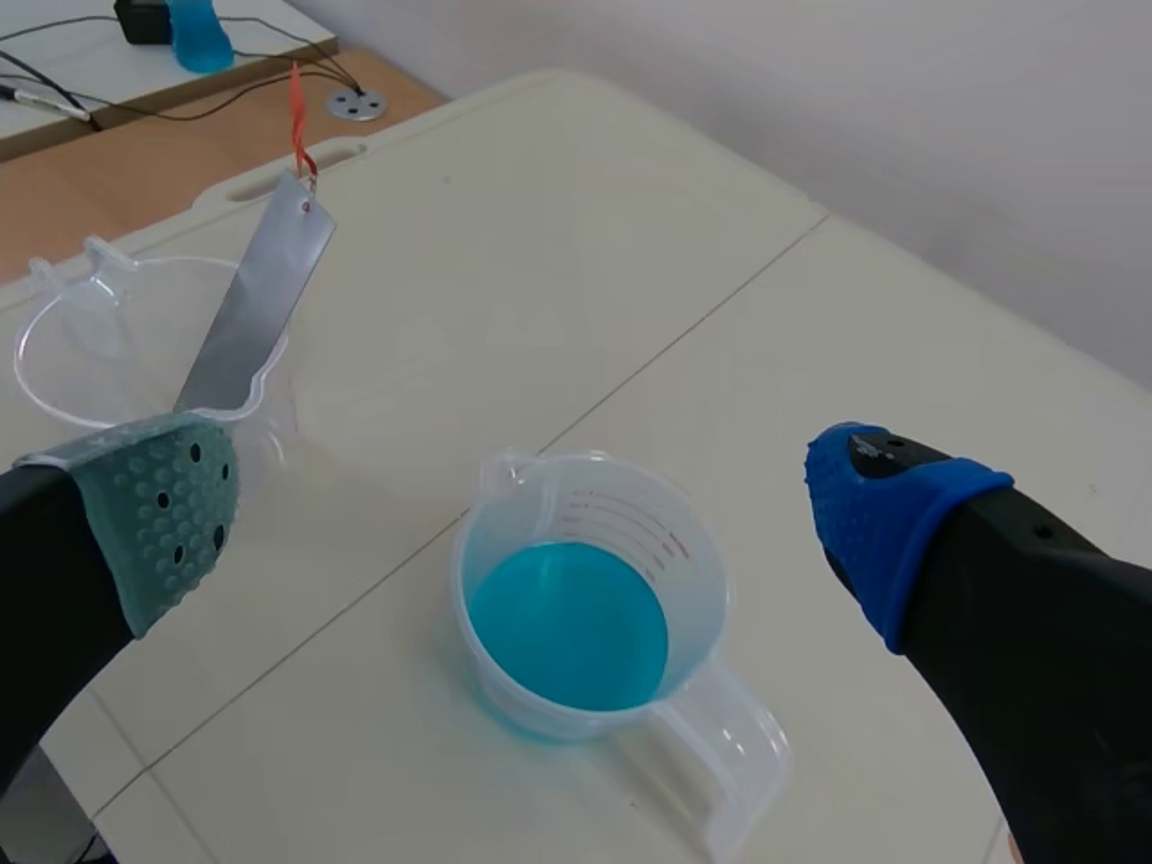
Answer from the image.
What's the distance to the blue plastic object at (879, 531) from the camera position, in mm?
95
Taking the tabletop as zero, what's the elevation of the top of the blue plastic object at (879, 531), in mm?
224
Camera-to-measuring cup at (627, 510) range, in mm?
263
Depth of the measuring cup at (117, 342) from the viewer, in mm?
286
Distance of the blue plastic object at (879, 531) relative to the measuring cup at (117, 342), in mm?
305
